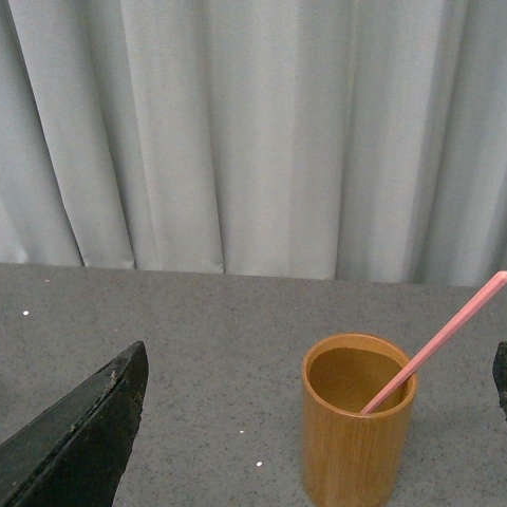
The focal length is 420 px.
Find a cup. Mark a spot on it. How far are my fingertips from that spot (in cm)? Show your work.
Where the fingertips would meet: pixel (311, 353), depth ≈ 10.0 cm
Cup: pixel (352, 451), depth ≈ 29.5 cm
Forward = object depth − fingertip depth = 29.5 − 10.0 = 19.5 cm
Right of the fingertips ≈ 4.4 cm
Down from the fingertips ≈ 11.4 cm
Straight-line distance = √(forward² + right² + down²) = √(19.5² + 4.4² + 11.4²) = 23.0 cm
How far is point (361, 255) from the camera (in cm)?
66.2
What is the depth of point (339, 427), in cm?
28.5
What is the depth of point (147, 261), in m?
0.664
